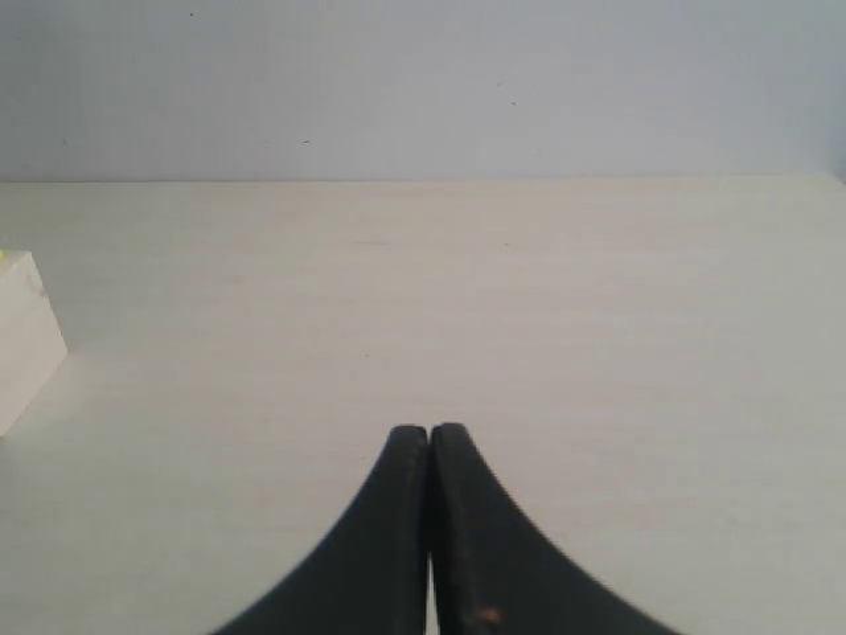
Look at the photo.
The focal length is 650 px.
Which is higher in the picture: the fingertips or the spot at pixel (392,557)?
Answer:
the fingertips
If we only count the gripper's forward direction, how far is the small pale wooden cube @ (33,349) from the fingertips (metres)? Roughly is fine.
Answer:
0.27
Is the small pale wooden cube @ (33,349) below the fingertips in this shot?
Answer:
no
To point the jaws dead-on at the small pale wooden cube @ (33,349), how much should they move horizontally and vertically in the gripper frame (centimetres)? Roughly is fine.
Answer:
24 left; 10 down
